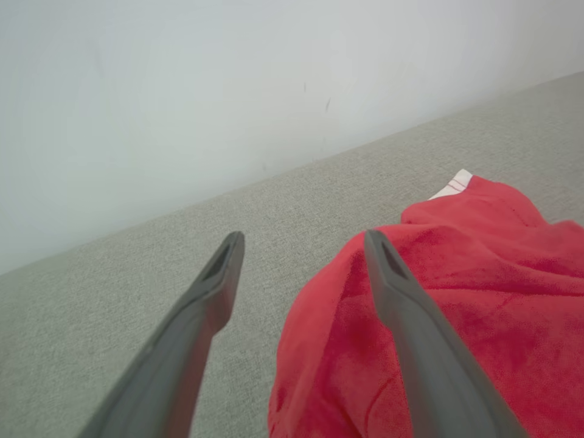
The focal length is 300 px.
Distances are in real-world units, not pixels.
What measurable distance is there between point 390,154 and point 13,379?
0.36 metres

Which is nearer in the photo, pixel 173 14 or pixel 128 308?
pixel 128 308

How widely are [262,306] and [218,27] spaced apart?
0.34 metres

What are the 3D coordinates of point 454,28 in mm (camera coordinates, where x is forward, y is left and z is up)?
(461, -260, 304)

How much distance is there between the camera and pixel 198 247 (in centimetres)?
24.5

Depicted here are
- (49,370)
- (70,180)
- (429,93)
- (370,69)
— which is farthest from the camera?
(429,93)

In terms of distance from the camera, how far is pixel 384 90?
0.48 meters

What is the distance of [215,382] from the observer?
15.6cm

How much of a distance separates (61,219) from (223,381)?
15.39 inches

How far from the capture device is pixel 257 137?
449 millimetres

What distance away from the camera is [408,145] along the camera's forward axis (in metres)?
0.33

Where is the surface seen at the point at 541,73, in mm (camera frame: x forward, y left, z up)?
(574, -510, 300)

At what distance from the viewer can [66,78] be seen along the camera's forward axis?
0.33 metres

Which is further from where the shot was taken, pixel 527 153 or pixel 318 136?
pixel 318 136

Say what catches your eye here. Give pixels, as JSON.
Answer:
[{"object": "garment", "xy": [520, 317]}]

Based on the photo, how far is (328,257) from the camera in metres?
0.21

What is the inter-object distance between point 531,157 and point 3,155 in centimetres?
58.4

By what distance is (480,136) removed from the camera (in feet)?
1.07
